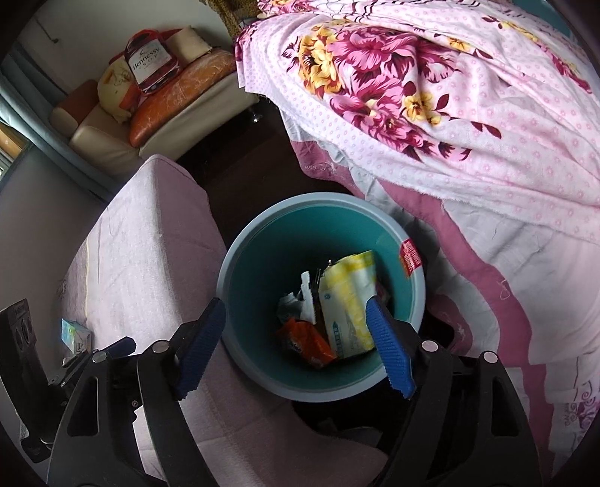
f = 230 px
Note to self: check how much farther the surface at [189, 159] is from the camera than the surface at [163, 106]. Reply in plain English. The depth offset of the surface at [189, 159] relative to the surface at [163, 106] is 37.4 cm.
Which is further into the scene, the surface at [261, 164] or the surface at [401, 263]? Reply in plain English. From the camera's viewpoint, the farther of the surface at [261, 164] and the surface at [401, 263] is the surface at [261, 164].
What is the distance between the camera and the surface at [127, 317]? Reply in plain English. From the viewpoint of this photo, the surface at [127, 317] is 24.0 cm away.
In three-dimensional space, how far apart are the surface at [163, 106] and the surface at [401, 263]? Reply in plain English. The estimated distance from the surface at [401, 263] to the surface at [163, 106] is 113.1 cm.
Measure the straight-line distance from the surface at [261, 164] to the surface at [401, 121]. Reply in plain English. A string stretched from the surface at [261, 164] to the surface at [401, 121] would measure 94.4 cm.
For this image, determine the depth of the surface at [401, 121]. Reply in plain English. The surface at [401, 121] appears at a camera distance of 16.1 cm.
I'd like the distance from the camera to the surface at [218, 398]. Reply in plain English. The distance between the lens and the surface at [218, 398] is 17.1 cm.
